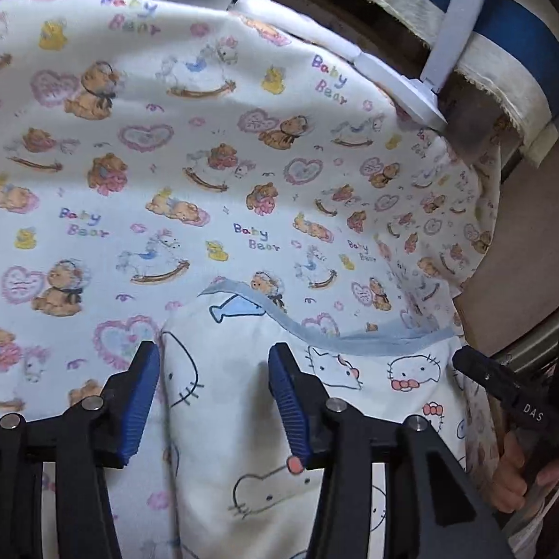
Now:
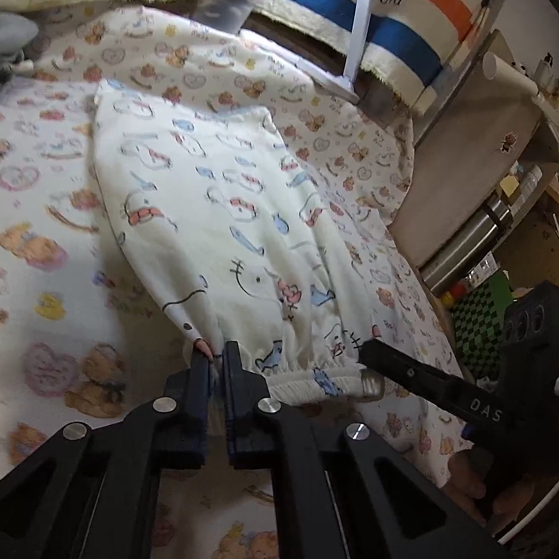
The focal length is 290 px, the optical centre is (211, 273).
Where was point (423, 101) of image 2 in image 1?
[542, 143]
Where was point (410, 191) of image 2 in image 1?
[489, 254]
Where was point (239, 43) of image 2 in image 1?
[243, 31]
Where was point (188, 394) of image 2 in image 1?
on the gripper
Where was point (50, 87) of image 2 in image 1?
out of view
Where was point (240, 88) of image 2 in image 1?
[253, 135]
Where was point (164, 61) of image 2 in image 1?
[64, 113]
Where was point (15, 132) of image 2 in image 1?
out of view
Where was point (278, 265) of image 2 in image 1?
out of view
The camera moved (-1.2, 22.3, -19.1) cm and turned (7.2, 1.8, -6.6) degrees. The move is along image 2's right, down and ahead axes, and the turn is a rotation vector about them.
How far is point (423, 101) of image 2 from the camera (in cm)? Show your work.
Same point in image 1: (542, 143)
Lens distortion: too large to triangulate
Depth by eye ≈ 33.2 cm
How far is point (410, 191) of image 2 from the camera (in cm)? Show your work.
Same point in image 1: (489, 254)
Lens distortion: too large to triangulate
Depth by eye ≈ 48.0 cm
